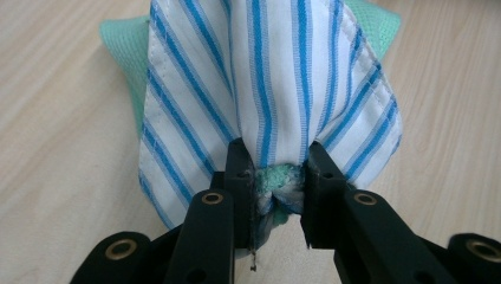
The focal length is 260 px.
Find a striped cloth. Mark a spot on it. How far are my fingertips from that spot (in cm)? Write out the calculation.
Where the fingertips would meet: at (272, 159), depth ~ 11.4 cm
Striped cloth: at (266, 76), depth ~ 8.2 cm
Ahead = object depth - fingertip depth = 8.2 - 11.4 = -3.2 cm
Right of the fingertips ~ -0.4 cm
Down from the fingertips ~ -2.9 cm
Distance = sqrt(ahead**2 + right**2 + down**2) = sqrt((-3.2)**2 + (-0.4)**2 + (-2.9)**2) = 4.3 cm
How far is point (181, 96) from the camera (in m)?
0.10
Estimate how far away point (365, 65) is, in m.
0.10
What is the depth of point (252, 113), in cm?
8.6
